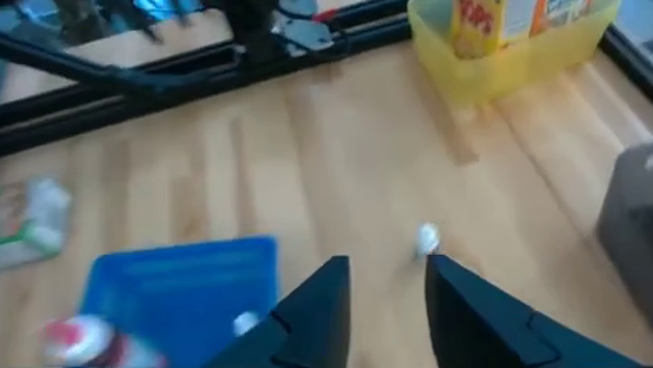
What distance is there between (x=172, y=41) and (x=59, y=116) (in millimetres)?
170

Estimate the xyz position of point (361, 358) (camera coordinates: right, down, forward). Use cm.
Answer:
(2.7, 13.4, 34.0)

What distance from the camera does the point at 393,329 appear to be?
13.72 inches

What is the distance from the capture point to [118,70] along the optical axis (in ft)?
1.734

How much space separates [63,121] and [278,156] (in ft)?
0.922

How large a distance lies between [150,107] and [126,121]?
0.035 meters

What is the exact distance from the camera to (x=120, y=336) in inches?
12.28

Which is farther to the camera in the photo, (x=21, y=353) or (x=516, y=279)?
(x=21, y=353)

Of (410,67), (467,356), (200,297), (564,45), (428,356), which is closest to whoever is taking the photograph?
(467,356)

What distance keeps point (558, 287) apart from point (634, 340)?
0.203 feet

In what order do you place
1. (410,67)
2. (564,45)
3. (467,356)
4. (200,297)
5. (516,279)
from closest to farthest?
(467,356) → (516,279) → (200,297) → (564,45) → (410,67)

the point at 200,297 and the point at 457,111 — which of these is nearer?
the point at 200,297

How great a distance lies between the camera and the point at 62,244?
0.468 metres

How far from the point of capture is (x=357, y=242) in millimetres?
402

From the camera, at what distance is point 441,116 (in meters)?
0.473

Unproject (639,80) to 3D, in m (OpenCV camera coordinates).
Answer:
(0.319, -0.106, 0.441)

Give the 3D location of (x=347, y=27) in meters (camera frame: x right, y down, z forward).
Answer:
(0.028, -0.197, 0.577)

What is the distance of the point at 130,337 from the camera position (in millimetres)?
323

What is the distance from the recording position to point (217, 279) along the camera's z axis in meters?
0.383

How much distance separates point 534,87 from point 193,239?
38.5cm

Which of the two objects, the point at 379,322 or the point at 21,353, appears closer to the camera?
the point at 379,322

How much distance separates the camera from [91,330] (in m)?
0.290
